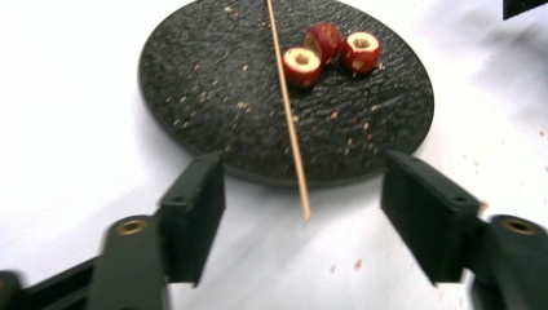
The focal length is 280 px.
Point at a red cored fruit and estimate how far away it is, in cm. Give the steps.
Position in the image: (359, 53)
Endpoints: (361, 32), (361, 72)
Size in the image = 72 - 32 = 40 px
Actual size ~ 3.2 cm
Depth = focal length * actual size / size in the image = 280 * 3.2 / 40 = 22.4 cm
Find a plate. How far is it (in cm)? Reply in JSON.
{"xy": [363, 114], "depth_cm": 19.5}
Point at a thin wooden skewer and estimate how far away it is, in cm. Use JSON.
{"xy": [297, 159], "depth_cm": 16.1}
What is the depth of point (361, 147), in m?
0.17
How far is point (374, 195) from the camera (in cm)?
17.3
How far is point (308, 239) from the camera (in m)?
0.15
